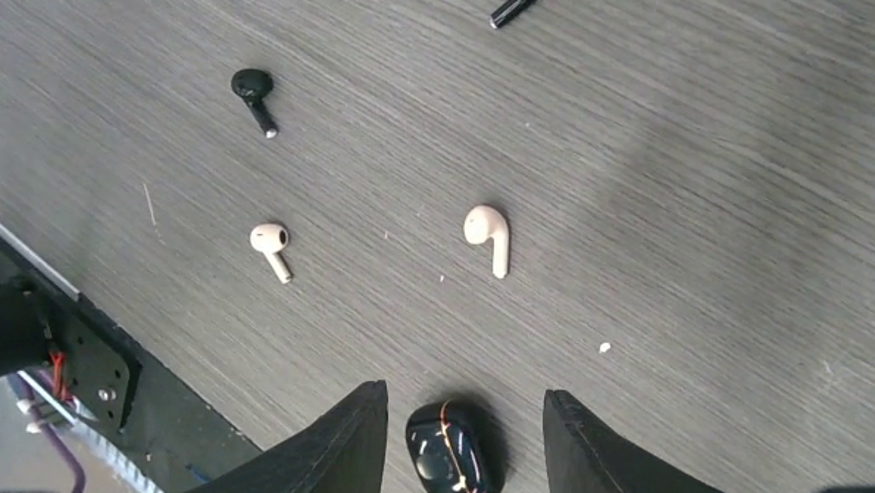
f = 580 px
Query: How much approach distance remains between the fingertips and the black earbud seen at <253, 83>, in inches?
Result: 7.1 inches
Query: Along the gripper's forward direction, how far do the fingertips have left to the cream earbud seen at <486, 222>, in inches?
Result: 4.1 inches
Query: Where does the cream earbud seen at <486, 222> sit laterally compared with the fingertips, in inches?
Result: 0.3 inches right
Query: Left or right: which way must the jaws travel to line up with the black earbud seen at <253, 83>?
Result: Left
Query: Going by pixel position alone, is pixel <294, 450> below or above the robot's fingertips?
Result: Below
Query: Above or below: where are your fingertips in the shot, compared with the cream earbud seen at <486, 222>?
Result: Below
